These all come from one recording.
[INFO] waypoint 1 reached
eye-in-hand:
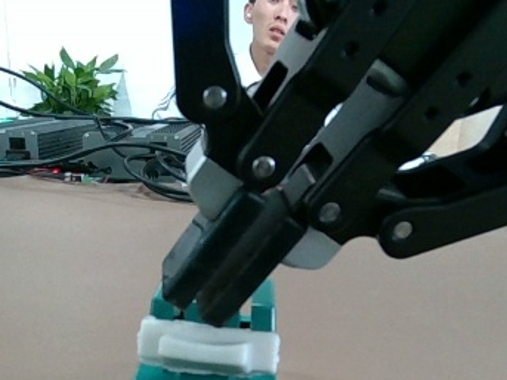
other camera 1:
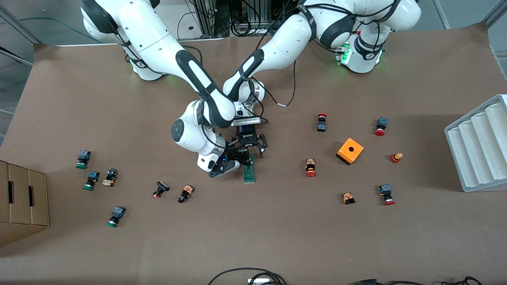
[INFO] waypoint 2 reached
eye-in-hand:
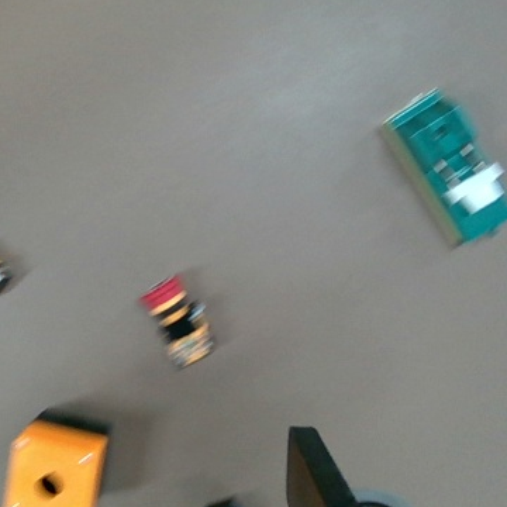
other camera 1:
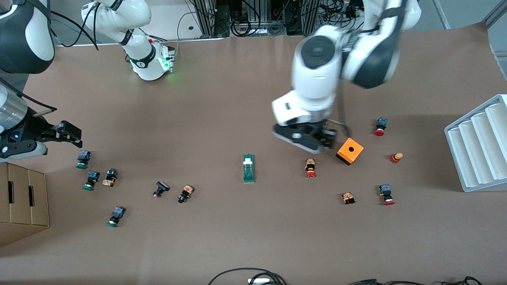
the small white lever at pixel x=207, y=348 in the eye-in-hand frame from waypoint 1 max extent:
4 centimeters
